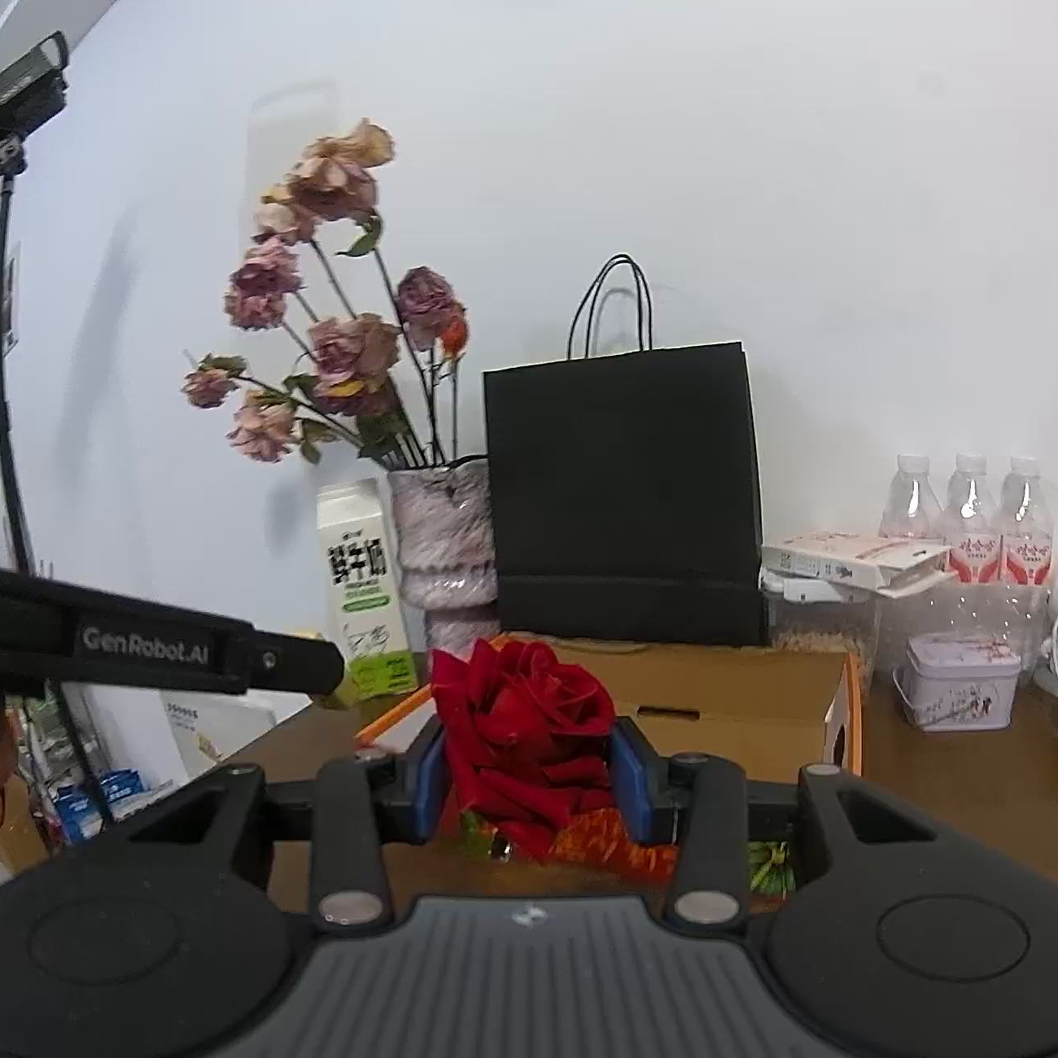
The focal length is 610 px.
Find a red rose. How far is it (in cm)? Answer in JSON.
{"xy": [527, 721], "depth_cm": 12.6}
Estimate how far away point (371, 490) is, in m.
0.641
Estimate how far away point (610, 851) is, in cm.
33.8
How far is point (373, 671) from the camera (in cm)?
65.5
